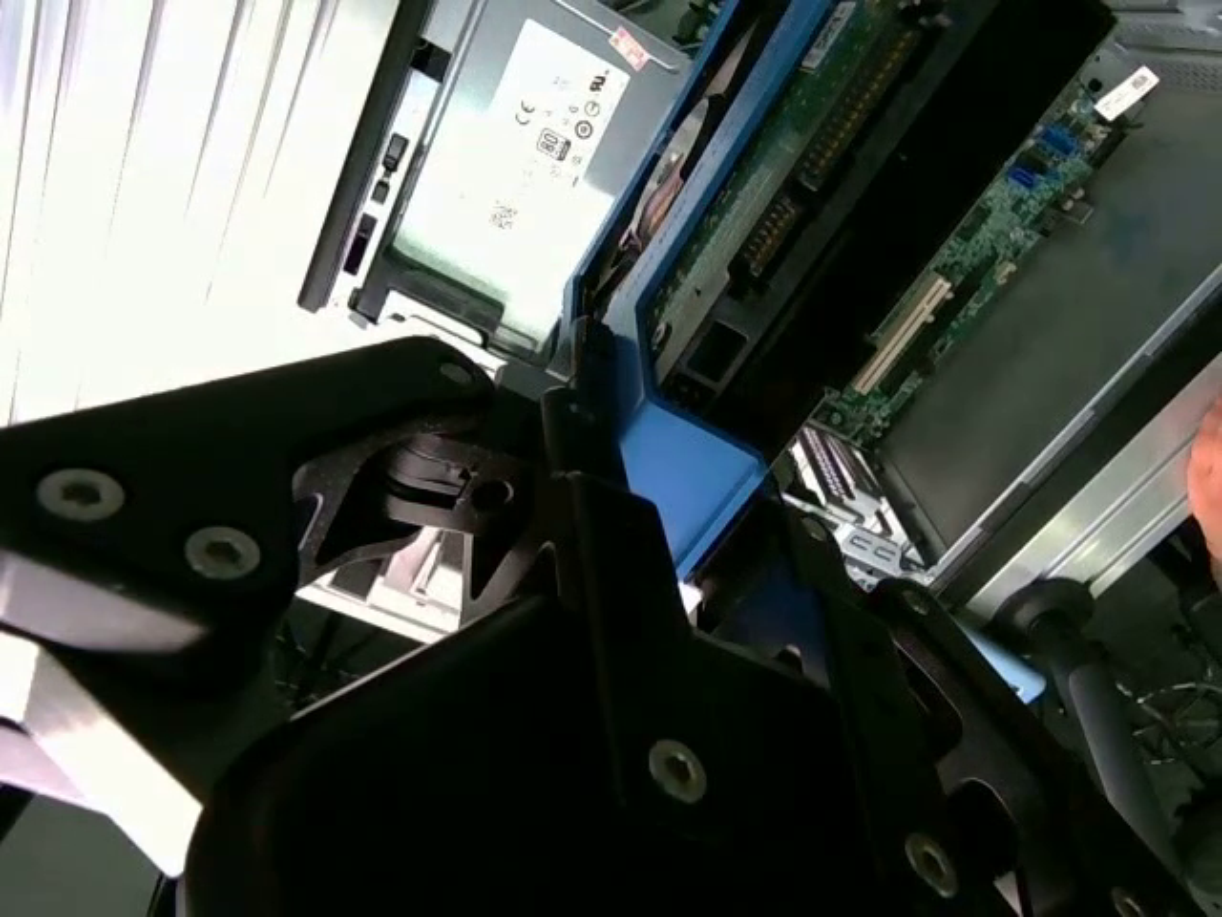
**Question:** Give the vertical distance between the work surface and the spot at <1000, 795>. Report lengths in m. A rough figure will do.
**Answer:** 0.41 m

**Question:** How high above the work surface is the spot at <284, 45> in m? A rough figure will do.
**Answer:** 0.00 m

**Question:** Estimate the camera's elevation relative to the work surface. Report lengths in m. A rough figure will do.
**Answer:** 0.47 m

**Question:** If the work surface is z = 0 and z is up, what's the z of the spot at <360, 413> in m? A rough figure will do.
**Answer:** 0.39 m

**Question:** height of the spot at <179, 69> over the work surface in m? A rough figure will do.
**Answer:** 0.00 m

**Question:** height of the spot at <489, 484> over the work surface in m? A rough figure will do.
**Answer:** 0.38 m

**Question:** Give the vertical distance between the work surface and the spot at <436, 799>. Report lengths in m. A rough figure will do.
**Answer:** 0.43 m

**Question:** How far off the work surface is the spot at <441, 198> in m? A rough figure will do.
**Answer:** 0.16 m

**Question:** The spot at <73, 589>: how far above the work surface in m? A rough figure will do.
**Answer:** 0.42 m

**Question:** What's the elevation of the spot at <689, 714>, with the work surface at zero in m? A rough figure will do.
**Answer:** 0.42 m

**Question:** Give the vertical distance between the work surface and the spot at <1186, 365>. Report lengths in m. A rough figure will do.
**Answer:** 0.17 m

